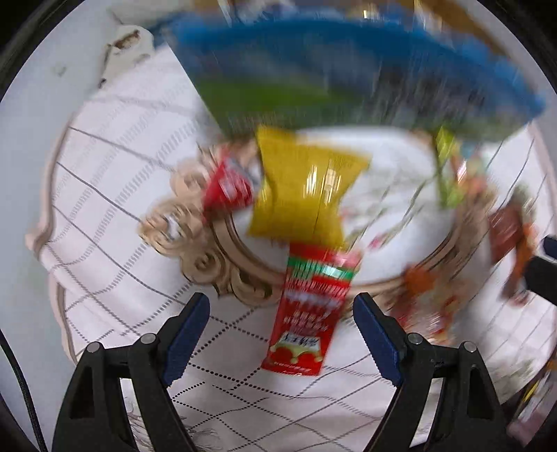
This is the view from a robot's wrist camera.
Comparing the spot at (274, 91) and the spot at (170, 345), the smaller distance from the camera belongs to the spot at (170, 345).
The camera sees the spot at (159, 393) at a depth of 0.044 meters.
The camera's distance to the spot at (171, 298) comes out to 0.169 meters.
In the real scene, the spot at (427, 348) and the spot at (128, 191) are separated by 0.245 meters, point to point.
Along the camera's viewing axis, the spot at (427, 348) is 0.061 meters out.
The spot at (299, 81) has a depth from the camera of 0.098 meters.
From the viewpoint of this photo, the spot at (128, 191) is 0.164 meters away.
